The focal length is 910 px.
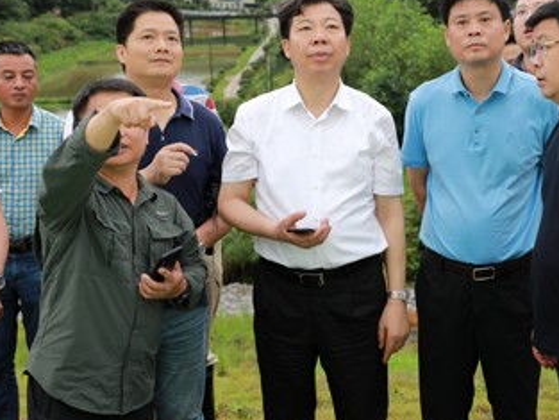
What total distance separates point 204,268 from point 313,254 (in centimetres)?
40

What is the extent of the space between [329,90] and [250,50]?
63602mm

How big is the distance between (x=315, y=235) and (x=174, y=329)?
2.00 ft

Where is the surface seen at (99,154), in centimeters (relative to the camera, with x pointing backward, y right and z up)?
(-267, -51, 16)

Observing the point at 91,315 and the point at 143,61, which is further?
the point at 143,61

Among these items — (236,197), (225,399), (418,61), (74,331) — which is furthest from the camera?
(418,61)

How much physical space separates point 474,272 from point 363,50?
3155cm

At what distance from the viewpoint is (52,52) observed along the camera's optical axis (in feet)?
161

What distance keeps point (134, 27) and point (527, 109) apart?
1.57 meters

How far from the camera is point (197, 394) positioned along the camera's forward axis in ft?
11.4

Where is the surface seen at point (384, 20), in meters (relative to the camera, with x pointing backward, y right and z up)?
(-33.51, 3.91, 7.05)

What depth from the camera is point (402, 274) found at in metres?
3.44

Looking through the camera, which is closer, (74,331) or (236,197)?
(74,331)

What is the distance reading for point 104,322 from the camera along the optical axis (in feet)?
9.78

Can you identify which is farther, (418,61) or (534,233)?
(418,61)

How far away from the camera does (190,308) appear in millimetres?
3214

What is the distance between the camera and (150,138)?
3.66 metres

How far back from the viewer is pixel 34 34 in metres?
51.0

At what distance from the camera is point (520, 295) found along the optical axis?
327cm

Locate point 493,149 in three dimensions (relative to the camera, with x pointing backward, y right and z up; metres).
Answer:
(-3.29, 0.78, 0.22)

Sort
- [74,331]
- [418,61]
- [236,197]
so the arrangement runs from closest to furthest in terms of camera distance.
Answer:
[74,331], [236,197], [418,61]

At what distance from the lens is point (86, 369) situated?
298 cm

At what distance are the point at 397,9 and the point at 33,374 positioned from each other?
33.0m
